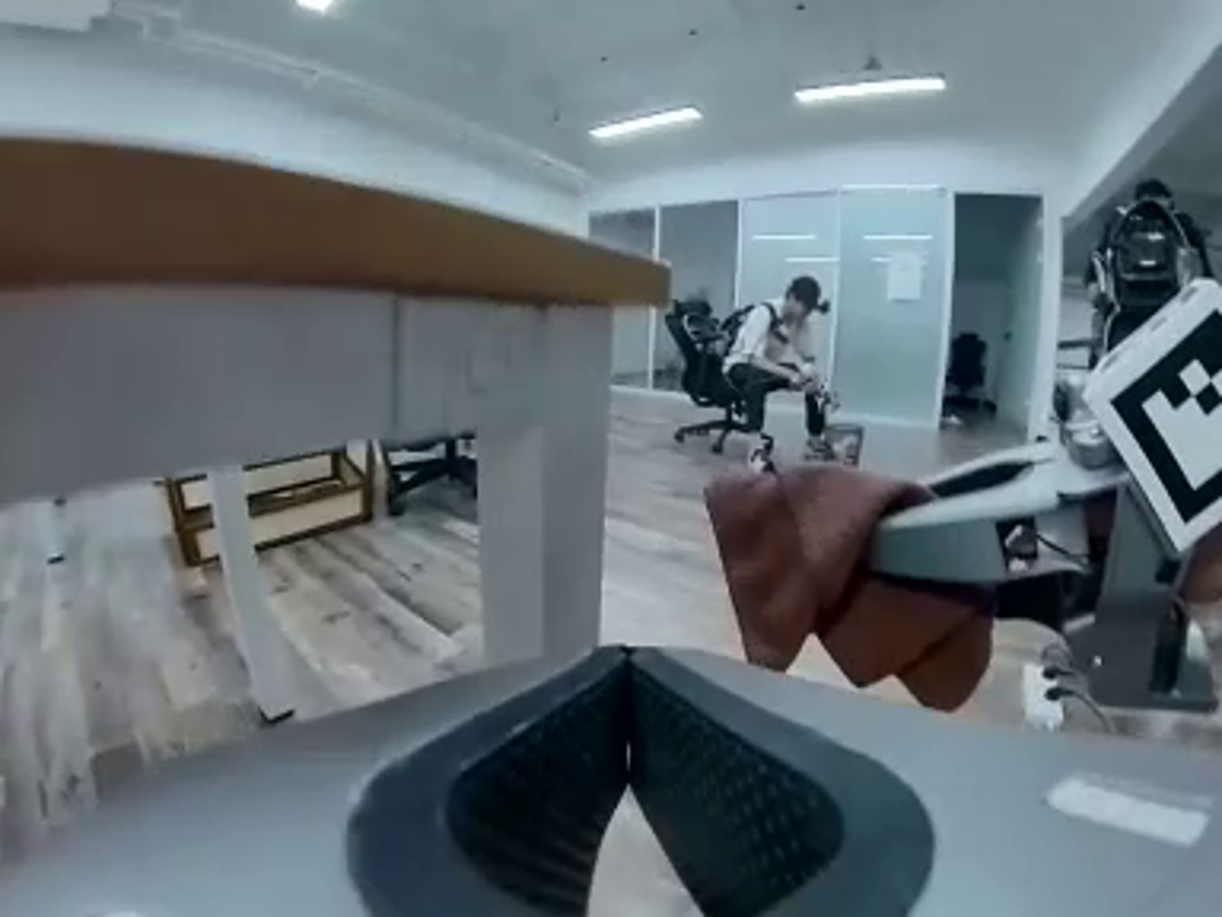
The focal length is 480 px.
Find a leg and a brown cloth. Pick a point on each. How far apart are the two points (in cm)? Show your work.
Leg: at (545, 456), depth ≈ 22.2 cm
Brown cloth: at (793, 530), depth ≈ 22.0 cm
Gap in the image plane ≈ 12.4 cm
Depth gap = 22.2 - 22.0 = 0.2 cm
Straight-line distance = sqrt(gap in the image plane^2 + depth gap^2) = sqrt(12.4^2 + 0.2^2) = 12.4 cm
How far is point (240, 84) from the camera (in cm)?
266.9
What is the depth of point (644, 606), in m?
1.24
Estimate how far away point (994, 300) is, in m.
4.38
